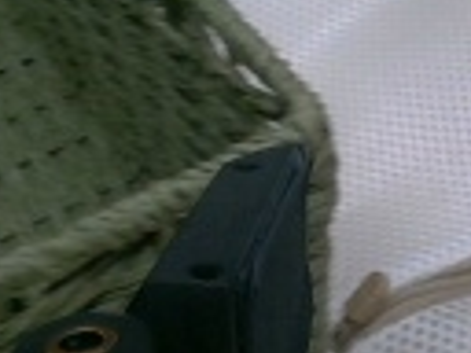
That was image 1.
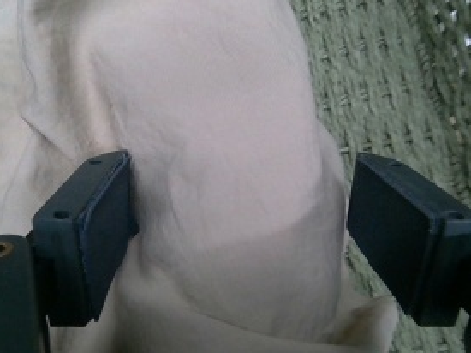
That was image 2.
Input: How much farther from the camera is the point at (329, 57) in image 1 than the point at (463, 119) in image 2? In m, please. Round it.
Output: 0.13 metres.
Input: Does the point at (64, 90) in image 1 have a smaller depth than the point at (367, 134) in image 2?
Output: No.
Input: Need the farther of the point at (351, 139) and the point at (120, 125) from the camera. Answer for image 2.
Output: The point at (351, 139).
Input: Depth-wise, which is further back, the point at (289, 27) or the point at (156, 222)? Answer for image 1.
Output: The point at (289, 27).
